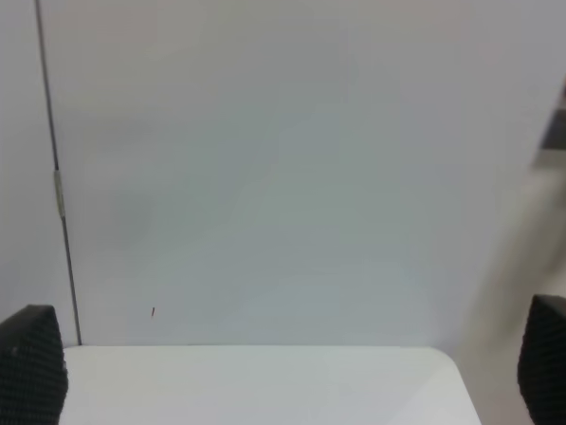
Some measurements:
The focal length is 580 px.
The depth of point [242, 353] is 59.5 cm.
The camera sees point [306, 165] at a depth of 48.8 cm.
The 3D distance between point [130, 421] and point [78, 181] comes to 21.3 cm.
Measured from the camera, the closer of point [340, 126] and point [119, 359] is point [340, 126].
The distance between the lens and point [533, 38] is 43.4 cm.
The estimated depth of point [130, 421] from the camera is 50.8 cm.
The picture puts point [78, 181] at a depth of 48.5 cm.
